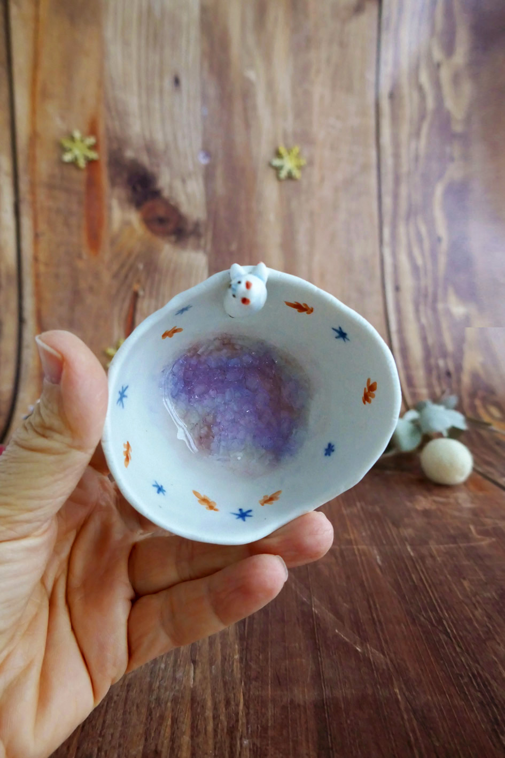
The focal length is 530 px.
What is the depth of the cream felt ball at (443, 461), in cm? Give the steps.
Endpoints: (419, 461), (473, 461)
True size ≈ 3.8 cm
Size in the image = 473 − 419 = 54 px
Depth = focal length × true size ÷ size in the image = 530 × 3.8 ÷ 54 = 37.3 cm
